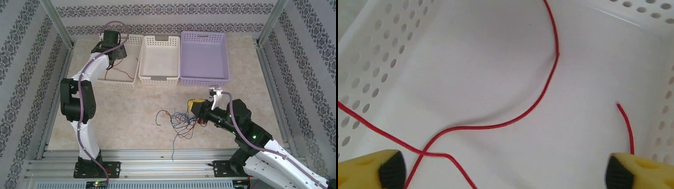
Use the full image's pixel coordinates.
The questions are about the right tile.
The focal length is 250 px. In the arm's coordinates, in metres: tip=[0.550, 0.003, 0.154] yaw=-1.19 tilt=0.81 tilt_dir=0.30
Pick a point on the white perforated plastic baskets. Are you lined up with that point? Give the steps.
White perforated plastic baskets: at (399, 45)
Going straight down, the gripper lands at: (493, 163)
Error right in the picture ~ -0.086 m
Error up in the picture ~ 0.098 m
Picture right, in the arm's axes = (cos(yaw), sin(yaw)) = (cos(-1.19), sin(-1.19)) = (0.372, -0.928)
Picture up, in the arm's axes = (-sin(yaw), cos(yaw)) = (0.928, 0.372)
Move = error right * picture right + error up * picture up = -0.086 * (0.372, -0.928) + 0.098 * (0.928, 0.372) = (0.059, 0.116) m
Target = tip + move = (0.550, 0.003) + (0.059, 0.116) = (0.609, 0.119) m
Length of the move = sqrt(0.059**2 + 0.116**2) = 0.130 m
Lined up (within 0.02 m)? 0.130 >= 0.02, so no
